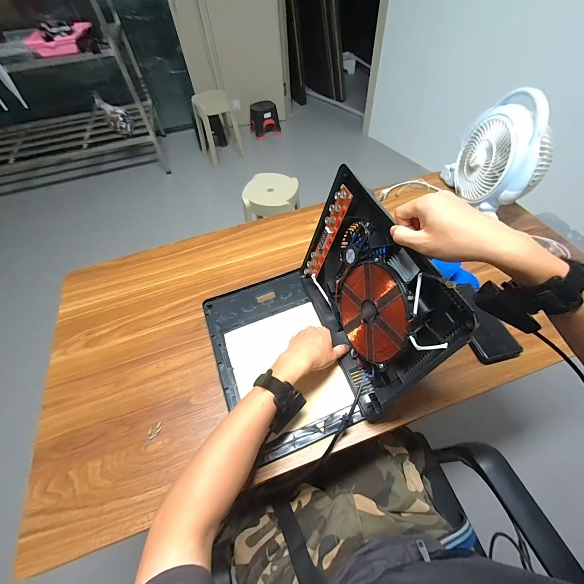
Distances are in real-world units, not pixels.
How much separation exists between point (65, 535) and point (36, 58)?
2561 millimetres

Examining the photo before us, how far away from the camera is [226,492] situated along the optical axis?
0.32 m

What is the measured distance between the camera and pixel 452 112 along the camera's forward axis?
169.3 centimetres

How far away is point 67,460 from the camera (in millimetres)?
473

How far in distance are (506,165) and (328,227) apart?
1.519ft

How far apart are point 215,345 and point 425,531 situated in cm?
51.2

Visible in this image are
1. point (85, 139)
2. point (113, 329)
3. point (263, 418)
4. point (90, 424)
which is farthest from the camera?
point (85, 139)

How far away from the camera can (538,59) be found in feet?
3.65

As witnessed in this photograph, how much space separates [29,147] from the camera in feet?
6.66

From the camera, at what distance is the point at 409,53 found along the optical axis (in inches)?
74.14

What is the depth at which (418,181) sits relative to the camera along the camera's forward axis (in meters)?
0.87

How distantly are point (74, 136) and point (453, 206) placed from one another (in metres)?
2.71

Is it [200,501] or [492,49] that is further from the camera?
[492,49]

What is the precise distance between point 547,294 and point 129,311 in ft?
2.37

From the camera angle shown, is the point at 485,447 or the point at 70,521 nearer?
the point at 70,521

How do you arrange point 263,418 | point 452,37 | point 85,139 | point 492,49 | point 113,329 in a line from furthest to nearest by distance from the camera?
point 85,139 > point 452,37 > point 492,49 > point 113,329 > point 263,418

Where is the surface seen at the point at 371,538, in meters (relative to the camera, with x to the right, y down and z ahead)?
(0.144, 0.443, 0.511)

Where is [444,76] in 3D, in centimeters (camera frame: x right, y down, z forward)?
(88.8, -125.6, 165.1)

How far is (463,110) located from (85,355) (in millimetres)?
2067

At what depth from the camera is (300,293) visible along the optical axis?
641 millimetres

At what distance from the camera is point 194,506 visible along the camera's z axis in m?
0.29

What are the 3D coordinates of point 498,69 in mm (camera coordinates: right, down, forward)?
(948, -1023, 1305)

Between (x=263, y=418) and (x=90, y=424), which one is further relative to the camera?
(x=90, y=424)
